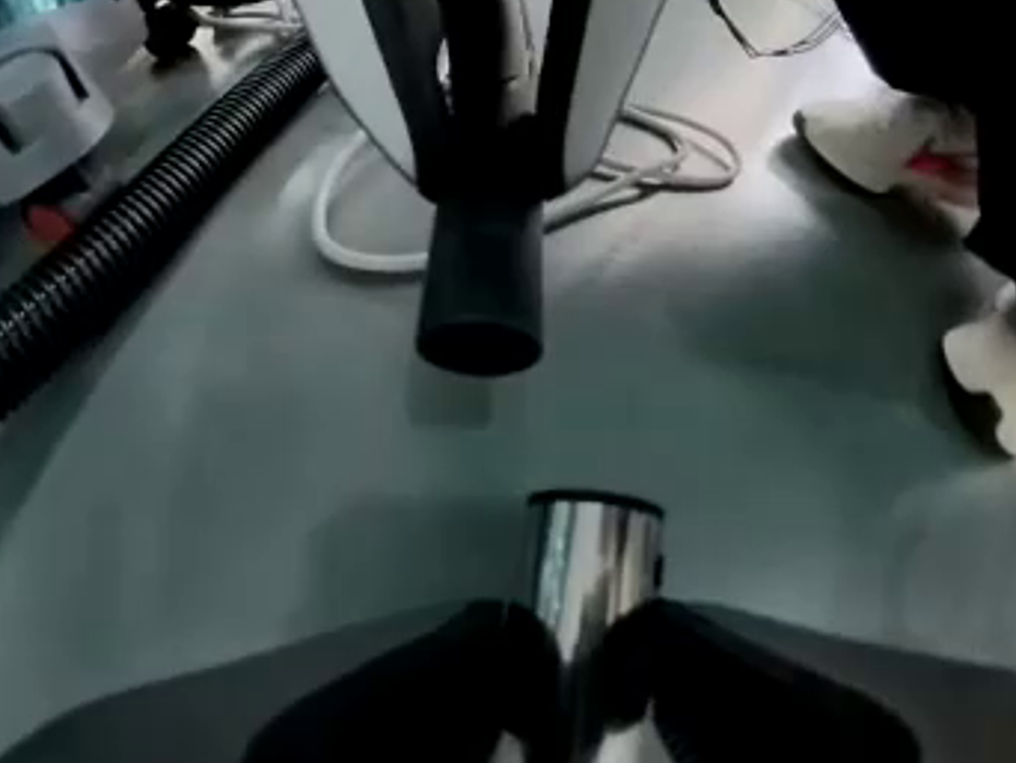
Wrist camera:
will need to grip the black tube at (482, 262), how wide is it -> 0.028 m
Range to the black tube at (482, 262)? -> 0.102 m
